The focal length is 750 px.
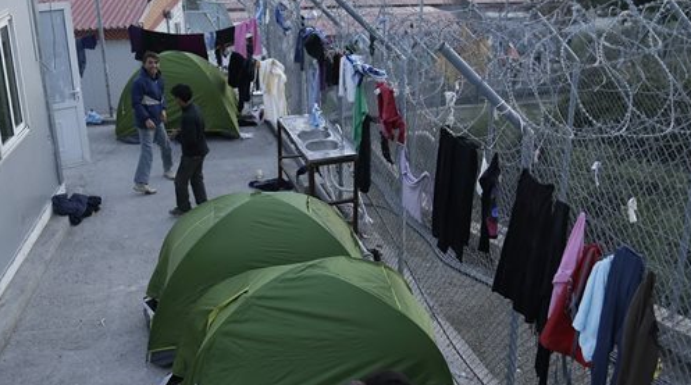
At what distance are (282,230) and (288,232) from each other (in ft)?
0.18

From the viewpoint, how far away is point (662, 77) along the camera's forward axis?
9.83 metres

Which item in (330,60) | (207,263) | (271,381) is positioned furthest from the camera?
(330,60)

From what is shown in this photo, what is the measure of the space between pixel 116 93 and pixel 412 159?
10603 millimetres

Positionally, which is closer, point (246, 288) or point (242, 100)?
point (246, 288)

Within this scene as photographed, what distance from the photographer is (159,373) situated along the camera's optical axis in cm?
598

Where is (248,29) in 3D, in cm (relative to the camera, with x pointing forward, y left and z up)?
(1279, 168, 281)

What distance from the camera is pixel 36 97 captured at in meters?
8.63

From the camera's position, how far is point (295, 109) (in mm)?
11933

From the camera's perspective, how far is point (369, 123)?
7.17m

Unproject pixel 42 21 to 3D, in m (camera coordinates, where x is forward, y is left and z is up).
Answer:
(9.69, 4.00, 2.26)

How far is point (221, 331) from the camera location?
188 inches

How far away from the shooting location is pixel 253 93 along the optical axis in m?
13.7

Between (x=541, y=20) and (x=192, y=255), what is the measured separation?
3.37 metres

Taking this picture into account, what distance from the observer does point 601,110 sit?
10.8m

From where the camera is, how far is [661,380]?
509cm

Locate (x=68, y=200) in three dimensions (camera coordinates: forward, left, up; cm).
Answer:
(905, 339, -10)

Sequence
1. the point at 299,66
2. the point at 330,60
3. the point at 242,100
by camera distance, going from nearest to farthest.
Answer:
the point at 330,60
the point at 299,66
the point at 242,100

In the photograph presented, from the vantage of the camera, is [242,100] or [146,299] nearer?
[146,299]

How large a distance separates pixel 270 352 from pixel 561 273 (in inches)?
76.6

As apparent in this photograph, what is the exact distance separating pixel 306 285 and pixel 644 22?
2579 mm

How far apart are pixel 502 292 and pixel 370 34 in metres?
3.34
